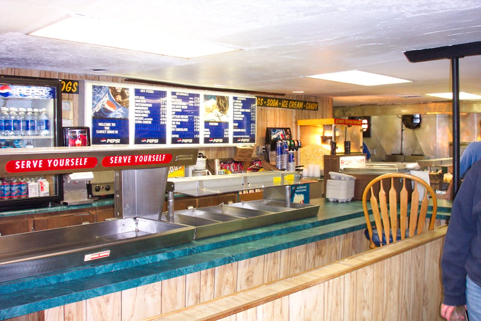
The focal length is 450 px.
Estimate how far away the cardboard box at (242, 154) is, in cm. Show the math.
Endpoints: (235, 154), (253, 154)
True size ≈ 30.4 cm
Apparent size = 253 − 235 = 18 px
Distance from the camera = focal length × true size / apparent size = 450 × 30.4 / 18 = 760.0 cm
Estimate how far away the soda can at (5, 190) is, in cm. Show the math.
Endpoints: (5, 178), (5, 199)
True size ≈ 22.2 cm
Apparent size = 199 − 178 = 21 px
Distance from the camera = focal length × true size / apparent size = 450 × 22.2 / 21 = 475.7 cm
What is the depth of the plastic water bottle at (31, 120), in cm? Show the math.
Endpoints: (29, 108), (31, 135)
True size ≈ 31.6 cm
Apparent size = √((31 − 29)² + (135 − 108)²) = 27 px
Distance from the camera = focal length × true size / apparent size = 450 × 31.6 / 27 = 526.7 cm
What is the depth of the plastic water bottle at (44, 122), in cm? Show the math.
Endpoints: (43, 108), (44, 136)
True size ≈ 32.4 cm
Apparent size = √((44 − 43)² + (136 − 108)²) = 28 px
Distance from the camera = focal length × true size / apparent size = 450 × 32.4 / 28 = 520.7 cm
